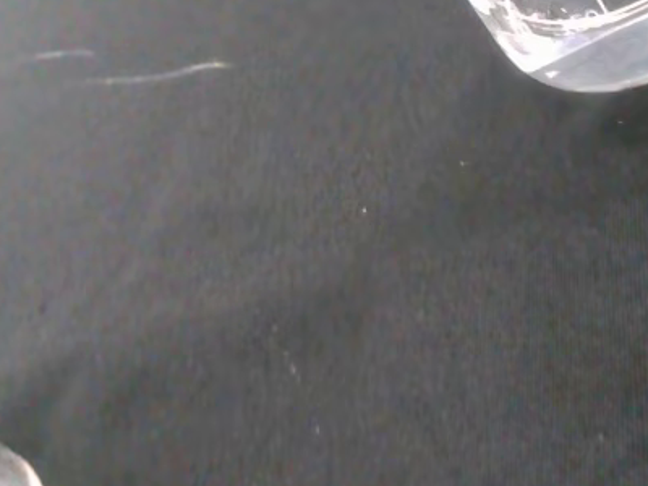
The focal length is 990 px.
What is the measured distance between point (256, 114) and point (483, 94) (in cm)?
7.1

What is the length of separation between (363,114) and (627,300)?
0.091 metres

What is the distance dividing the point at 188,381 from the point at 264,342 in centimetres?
1.9

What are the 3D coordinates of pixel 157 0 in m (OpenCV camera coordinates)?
(-0.055, -0.080, 0.333)

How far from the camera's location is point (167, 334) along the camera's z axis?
0.726 feet

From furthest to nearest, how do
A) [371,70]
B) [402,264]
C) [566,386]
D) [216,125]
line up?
1. [216,125]
2. [371,70]
3. [402,264]
4. [566,386]

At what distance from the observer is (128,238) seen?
25.5cm

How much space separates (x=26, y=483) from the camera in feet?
0.671

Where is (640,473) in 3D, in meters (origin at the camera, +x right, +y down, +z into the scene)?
(0.044, 0.032, 0.136)

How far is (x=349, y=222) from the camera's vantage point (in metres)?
0.206

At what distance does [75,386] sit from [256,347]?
5.3 centimetres

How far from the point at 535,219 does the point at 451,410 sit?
39 millimetres

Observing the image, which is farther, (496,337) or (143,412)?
(143,412)

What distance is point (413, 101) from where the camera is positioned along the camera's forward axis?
21.8 cm

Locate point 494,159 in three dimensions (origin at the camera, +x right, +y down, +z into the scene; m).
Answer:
(0.033, -0.016, 0.191)

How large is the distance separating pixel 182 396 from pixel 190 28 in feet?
0.459

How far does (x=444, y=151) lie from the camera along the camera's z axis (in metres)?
0.202

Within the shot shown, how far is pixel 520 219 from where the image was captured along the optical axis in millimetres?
178

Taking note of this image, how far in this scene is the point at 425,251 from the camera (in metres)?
0.187

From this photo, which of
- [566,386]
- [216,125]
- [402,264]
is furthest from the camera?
[216,125]

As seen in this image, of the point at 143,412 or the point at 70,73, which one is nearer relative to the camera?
the point at 143,412

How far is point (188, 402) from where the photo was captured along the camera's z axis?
0.203 metres

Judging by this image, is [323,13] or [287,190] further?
[323,13]
